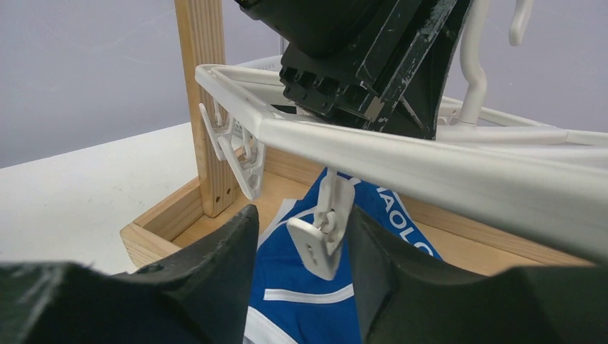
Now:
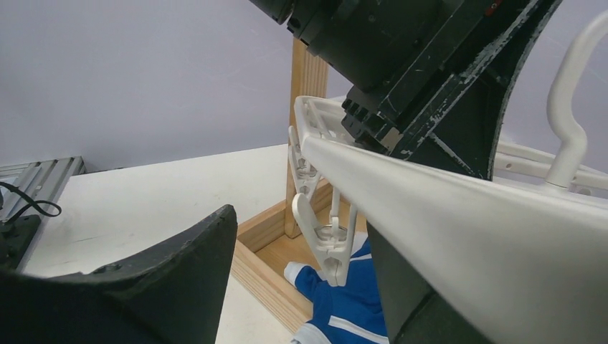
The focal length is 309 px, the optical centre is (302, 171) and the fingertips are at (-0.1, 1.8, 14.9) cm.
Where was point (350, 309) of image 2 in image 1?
[284, 276]
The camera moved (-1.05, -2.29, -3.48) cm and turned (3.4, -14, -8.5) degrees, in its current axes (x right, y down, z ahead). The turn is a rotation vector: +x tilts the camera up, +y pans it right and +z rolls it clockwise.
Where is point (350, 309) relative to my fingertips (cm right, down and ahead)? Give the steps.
In image 1: (284, 276)
Lens distortion: small
With the camera's turn undone = (284, 276) rotated by (-3.4, 14, 8.5) degrees = (343, 300)
Parallax in y = 300 - 309 = -9 px, too small to triangulate
Estimated depth ≈ 27.7 cm
Right of the camera ≈ 4.3 cm
Down from the camera ≈ 12.6 cm
Offset = (right, down, depth) - fingertips = (4.3, 12.6, 27.7) - (-0.1, 1.8, 14.9) = (4.4, 10.8, 12.8) cm
Is that point where the fingertips would close? no
